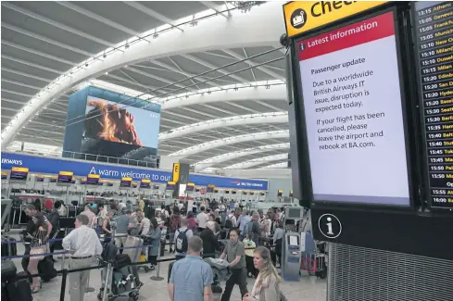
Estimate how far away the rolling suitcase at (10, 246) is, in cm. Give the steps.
Endpoints: (8, 236), (8, 256)
True size ≈ 38.3 cm
Size in pixels = 256 - 236 = 20 px
Focal length ≈ 340 px
Distance from the camera = focal length × true size / size in pixels = 340 × 38.3 / 20 = 651.1 cm
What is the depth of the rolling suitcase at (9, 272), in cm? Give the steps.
Endpoints: (8, 259), (8, 280)
True size ≈ 22.7 cm
Size in pixels = 280 - 259 = 21 px
Distance from the camera = focal length × true size / size in pixels = 340 × 22.7 / 21 = 367.5 cm
